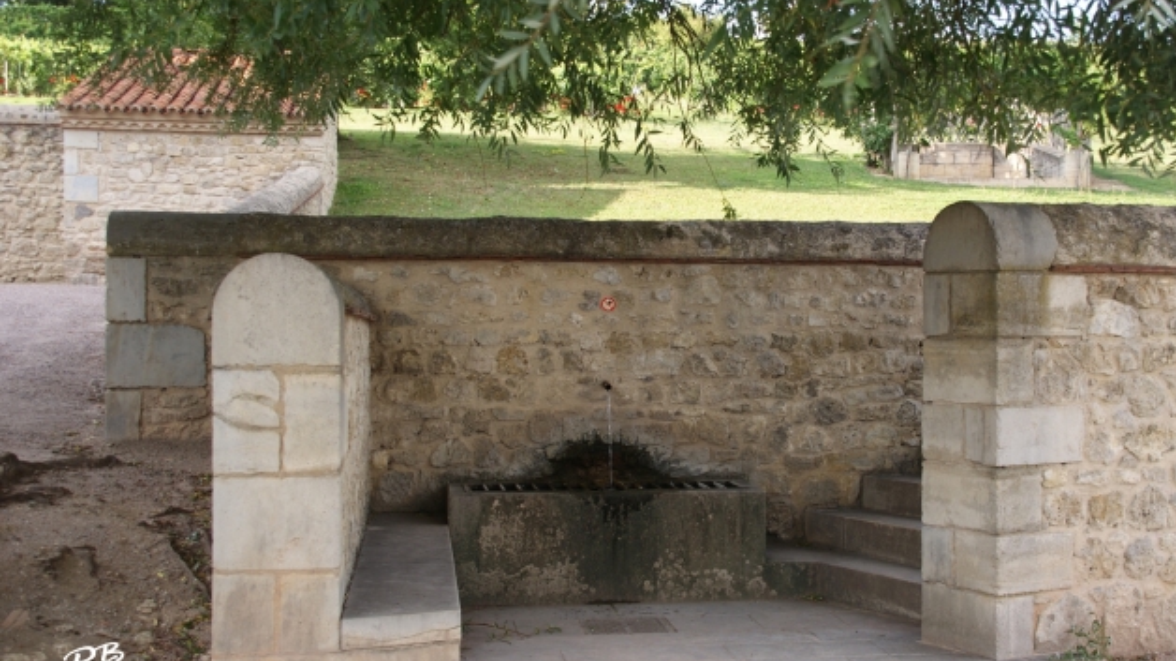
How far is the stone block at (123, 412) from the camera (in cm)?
687.5
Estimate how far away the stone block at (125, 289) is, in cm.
673.0
